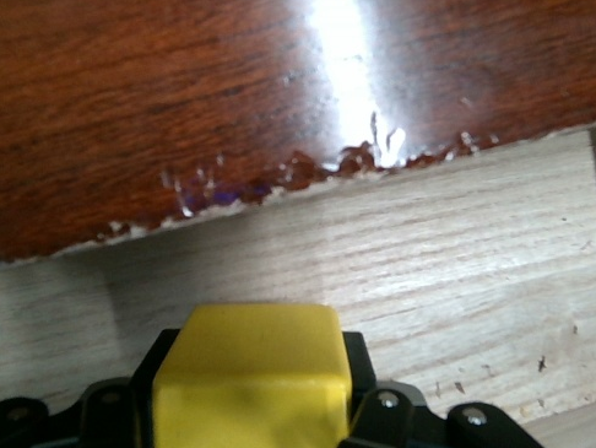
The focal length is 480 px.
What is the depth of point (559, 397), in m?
0.184
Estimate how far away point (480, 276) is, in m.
0.179
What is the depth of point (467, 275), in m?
0.179
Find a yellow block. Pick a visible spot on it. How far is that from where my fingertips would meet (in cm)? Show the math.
Where the fingertips would meet: at (264, 357), depth ≈ 16.4 cm
Yellow block: at (250, 398), depth ≈ 11.6 cm
Forward = object depth - fingertip depth = 11.6 - 16.4 = -4.8 cm
Right of the fingertips ≈ 0.0 cm
Down from the fingertips ≈ -0.7 cm
Distance = √(forward² + right² + down²) = √((-4.8)² + 0.0² + (-0.7)²) = 4.9 cm
